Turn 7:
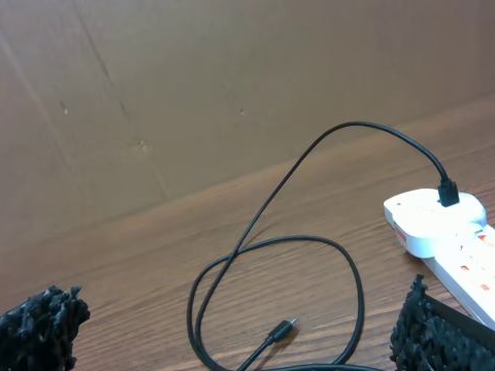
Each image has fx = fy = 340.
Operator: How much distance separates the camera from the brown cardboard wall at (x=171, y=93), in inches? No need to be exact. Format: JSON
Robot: {"answer_in": 23}
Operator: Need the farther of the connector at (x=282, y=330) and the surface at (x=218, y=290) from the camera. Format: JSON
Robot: {"answer": "surface at (x=218, y=290)"}
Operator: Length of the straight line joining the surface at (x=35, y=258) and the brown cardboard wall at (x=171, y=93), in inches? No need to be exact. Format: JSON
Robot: {"answer_in": 16}
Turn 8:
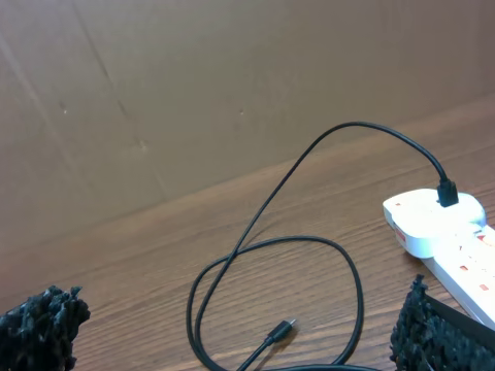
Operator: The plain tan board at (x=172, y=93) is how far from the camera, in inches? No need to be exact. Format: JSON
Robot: {"answer_in": 23}
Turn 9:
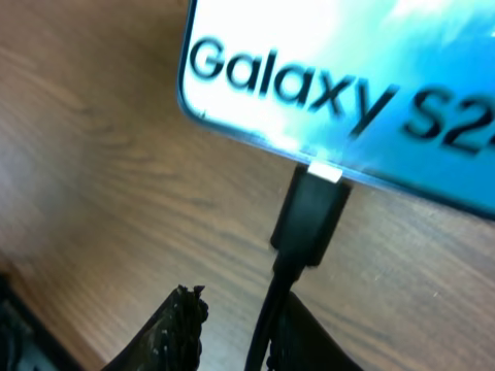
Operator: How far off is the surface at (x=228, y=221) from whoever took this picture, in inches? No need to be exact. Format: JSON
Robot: {"answer_in": 12}
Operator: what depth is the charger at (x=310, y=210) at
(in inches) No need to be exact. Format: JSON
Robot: {"answer_in": 3}
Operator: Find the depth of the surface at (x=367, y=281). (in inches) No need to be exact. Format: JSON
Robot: {"answer_in": 11}
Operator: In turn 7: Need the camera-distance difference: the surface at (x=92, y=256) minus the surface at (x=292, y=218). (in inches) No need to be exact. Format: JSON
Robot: {"answer_in": 4}
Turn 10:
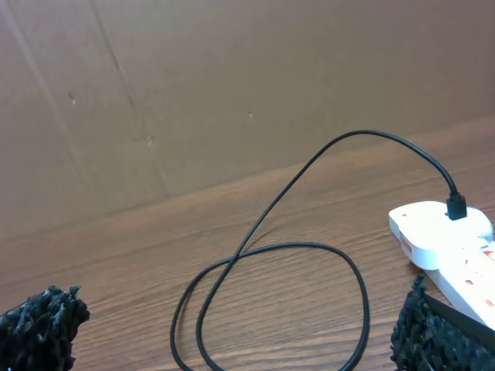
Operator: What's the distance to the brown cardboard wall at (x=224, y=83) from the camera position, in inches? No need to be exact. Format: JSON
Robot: {"answer_in": 23}
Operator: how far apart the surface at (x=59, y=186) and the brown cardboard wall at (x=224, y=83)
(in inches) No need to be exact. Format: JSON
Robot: {"answer_in": 15}
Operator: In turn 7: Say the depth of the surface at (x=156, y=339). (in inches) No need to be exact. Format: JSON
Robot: {"answer_in": 14}
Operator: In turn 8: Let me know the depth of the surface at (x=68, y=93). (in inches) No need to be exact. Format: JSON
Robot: {"answer_in": 22}
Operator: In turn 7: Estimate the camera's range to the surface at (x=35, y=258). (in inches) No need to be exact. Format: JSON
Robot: {"answer_in": 24}
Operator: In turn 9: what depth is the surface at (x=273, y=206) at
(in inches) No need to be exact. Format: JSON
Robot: {"answer_in": 12}
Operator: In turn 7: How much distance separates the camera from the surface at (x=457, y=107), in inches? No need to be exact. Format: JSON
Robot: {"answer_in": 23}
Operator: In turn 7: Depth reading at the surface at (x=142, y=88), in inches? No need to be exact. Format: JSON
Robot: {"answer_in": 22}
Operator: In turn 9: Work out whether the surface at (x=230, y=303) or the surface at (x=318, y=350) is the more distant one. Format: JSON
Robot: {"answer": "surface at (x=230, y=303)"}
